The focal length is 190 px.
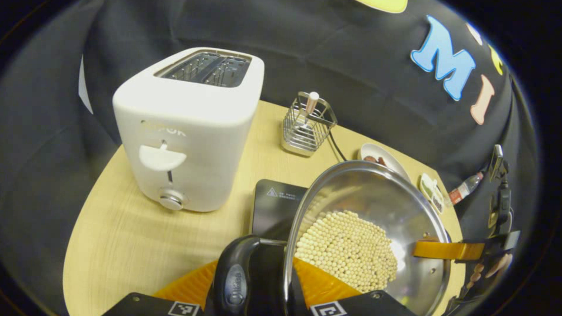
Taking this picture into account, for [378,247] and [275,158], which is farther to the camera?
[275,158]

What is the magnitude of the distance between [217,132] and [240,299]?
0.125 metres

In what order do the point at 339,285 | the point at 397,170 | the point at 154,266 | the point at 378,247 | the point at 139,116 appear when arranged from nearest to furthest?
the point at 339,285 → the point at 139,116 → the point at 154,266 → the point at 378,247 → the point at 397,170

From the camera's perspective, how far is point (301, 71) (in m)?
0.465

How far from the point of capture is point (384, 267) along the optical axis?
19.3cm

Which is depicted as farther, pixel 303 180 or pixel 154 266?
pixel 303 180

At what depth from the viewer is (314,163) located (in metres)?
0.397

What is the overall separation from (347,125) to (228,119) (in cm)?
56.7

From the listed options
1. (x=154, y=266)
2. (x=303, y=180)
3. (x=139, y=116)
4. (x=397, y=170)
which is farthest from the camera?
(x=397, y=170)

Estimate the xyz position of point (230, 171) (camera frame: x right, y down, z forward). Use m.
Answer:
(-0.051, 0.015, 0.182)

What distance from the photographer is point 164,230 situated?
0.617 ft

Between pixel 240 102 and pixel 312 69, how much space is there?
1.350 ft

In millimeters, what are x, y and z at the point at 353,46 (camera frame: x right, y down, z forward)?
(208, -347, 401)

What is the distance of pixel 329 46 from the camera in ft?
1.333

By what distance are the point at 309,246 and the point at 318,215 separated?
0.147ft

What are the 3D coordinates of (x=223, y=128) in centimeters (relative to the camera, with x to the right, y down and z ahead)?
(-4.1, -2.4, 13.0)

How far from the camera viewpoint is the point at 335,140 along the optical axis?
512mm

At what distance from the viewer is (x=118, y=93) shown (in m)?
0.099

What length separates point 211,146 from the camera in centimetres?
13.8

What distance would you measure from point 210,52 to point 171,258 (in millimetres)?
338

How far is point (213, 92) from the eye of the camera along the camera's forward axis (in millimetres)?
139

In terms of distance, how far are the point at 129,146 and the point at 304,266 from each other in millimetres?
183

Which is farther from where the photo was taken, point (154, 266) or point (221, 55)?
point (221, 55)
